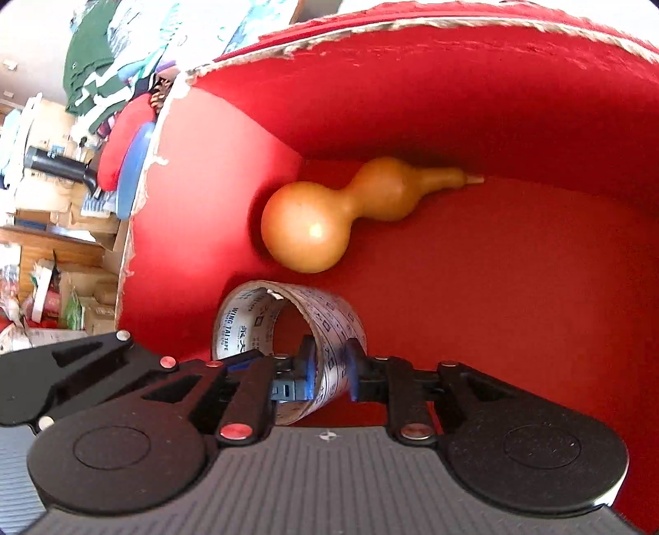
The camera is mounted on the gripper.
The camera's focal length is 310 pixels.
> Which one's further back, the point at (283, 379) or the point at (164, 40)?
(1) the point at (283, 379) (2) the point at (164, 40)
2
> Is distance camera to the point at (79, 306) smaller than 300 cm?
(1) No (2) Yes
2
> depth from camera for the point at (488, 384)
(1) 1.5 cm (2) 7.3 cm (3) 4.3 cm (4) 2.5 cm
2
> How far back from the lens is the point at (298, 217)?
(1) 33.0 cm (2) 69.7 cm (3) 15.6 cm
3
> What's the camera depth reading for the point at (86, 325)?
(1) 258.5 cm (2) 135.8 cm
2
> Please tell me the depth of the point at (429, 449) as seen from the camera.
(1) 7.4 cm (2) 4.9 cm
2
